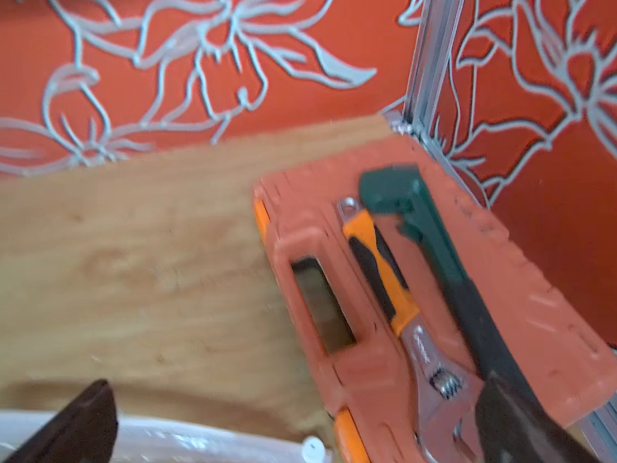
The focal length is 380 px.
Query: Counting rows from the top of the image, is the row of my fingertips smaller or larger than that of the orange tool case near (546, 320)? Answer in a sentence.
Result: The row number is larger for the fingertips.
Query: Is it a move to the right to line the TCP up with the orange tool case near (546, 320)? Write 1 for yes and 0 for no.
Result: 1
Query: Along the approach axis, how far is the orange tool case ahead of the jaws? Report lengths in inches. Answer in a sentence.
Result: Moving straight along its axis, the tool tip reaches the level of the orange tool case after 5.4 inches.
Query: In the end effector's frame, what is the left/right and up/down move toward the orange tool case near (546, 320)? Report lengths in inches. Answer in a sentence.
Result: In the gripper's frame, pointing the fingers straight at the orange tool case near (546, 320) calls for a shift of 6.9 inches right and 4.4 inches down.
